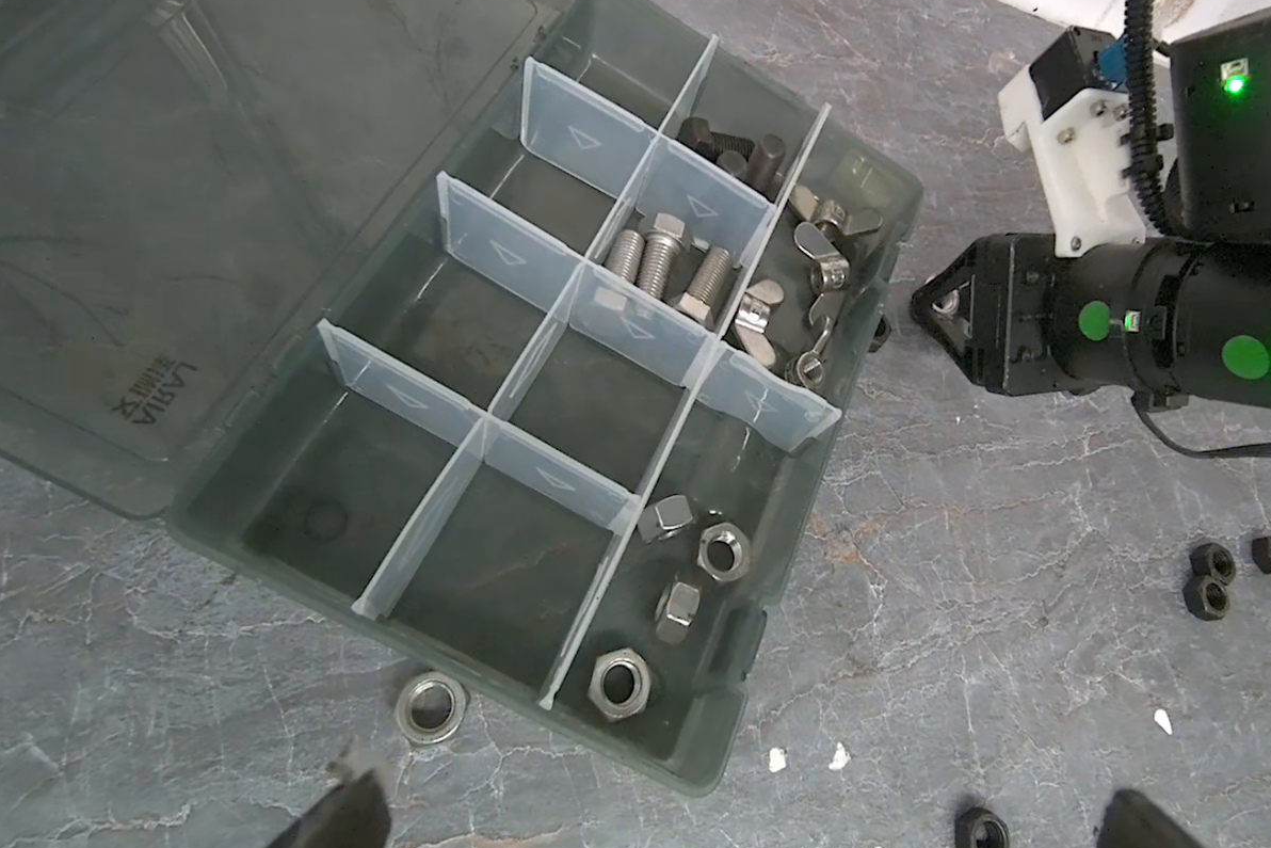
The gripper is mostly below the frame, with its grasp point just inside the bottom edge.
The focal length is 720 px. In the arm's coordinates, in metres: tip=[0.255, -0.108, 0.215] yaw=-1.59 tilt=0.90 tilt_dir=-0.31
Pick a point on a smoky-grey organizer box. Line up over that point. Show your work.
Smoky-grey organizer box: at (199, 203)
Spot straight below the gripper: (544, 758)
Gap right in the picture ≈ -0.160 m
Gap up in the picture ≈ 0.202 m
Picture right, in the arm's axes = (cos(yaw), sin(yaw)) = (cos(-1.59), sin(-1.59)) = (-0.019, -1.000)
Picture up, in the arm's axes = (-sin(yaw), cos(yaw)) = (1.000, -0.019)
Move = gap right × picture right + gap up × picture up = -0.160 × (-0.019, -1.000) + 0.202 × (1.000, -0.019) = (0.205, 0.156) m
New position = tip + move = (0.255, -0.108) + (0.205, 0.156) = (0.460, 0.048) m
Distance to move = √(0.205² + 0.156²) = 0.258 m
Lined up to begin with (within 0.02 m)? 0.258 ≥ 0.02, so no
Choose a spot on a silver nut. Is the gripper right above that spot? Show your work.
Silver nut: at (620, 688)
Spot straight below the gripper: (544, 758)
Gap right in the picture ≈ 0.028 m
Gap up in the picture ≈ 0.024 m
Picture right, in the arm's axes = (cos(yaw), sin(yaw)) = (cos(-1.59), sin(-1.59)) = (-0.019, -1.000)
Picture up, in the arm's axes = (-sin(yaw), cos(yaw)) = (1.000, -0.019)
Move = gap right × picture right + gap up × picture up = 0.028 × (-0.019, -1.000) + 0.024 × (1.000, -0.019) = (0.023, -0.028) m
New position = tip + move = (0.255, -0.108) + (0.023, -0.028) = (0.278, -0.136) m
Distance to move = √(0.023² + (-0.028)²) = 0.036 m
Lined up (within 0.02 m)? 0.036 ≥ 0.02, so no
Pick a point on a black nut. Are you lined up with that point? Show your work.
Black nut: at (982, 834)
Spot straight below the gripper: (544, 758)
Gap right in the picture ≈ 0.196 m
Gap up in the picture ≈ -0.033 m
Picture right, in the arm's axes = (cos(yaw), sin(yaw)) = (cos(-1.59), sin(-1.59)) = (-0.019, -1.000)
Picture up, in the arm's axes = (-sin(yaw), cos(yaw)) = (1.000, -0.019)
Move = gap right × picture right + gap up × picture up = 0.196 × (-0.019, -1.000) + (-0.033) × (1.000, -0.019) = (-0.037, -0.195) m
New position = tip + move = (0.255, -0.108) + (-0.037, -0.195) = (0.218, -0.303) m
Distance to move = √((-0.037)² + (-0.195)²) = 0.198 m
Lined up (within 0.02 m)? 0.198 ≥ 0.02, so no
